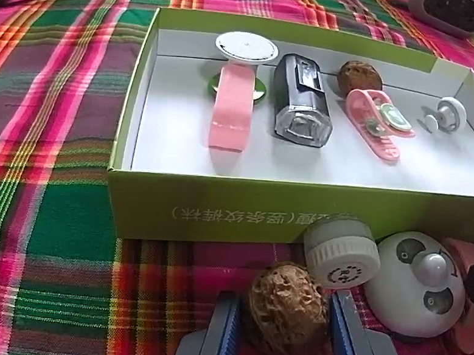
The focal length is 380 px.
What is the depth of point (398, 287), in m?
0.135
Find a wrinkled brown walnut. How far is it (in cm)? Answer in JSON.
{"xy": [286, 310], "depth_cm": 10.6}
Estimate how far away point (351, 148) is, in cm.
20.5
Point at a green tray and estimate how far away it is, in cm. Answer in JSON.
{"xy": [224, 213], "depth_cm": 12.9}
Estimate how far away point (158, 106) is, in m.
0.187
